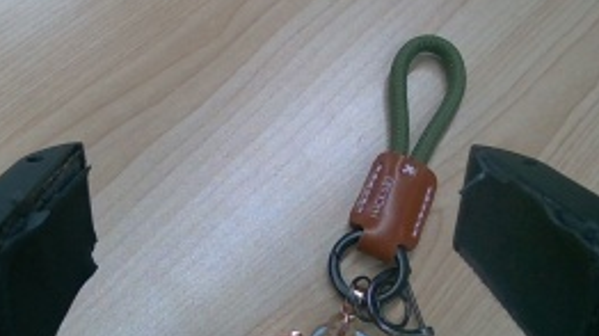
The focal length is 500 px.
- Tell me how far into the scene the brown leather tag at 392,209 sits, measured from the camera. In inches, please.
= 7.1
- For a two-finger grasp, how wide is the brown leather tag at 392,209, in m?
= 0.025
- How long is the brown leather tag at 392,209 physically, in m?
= 0.039
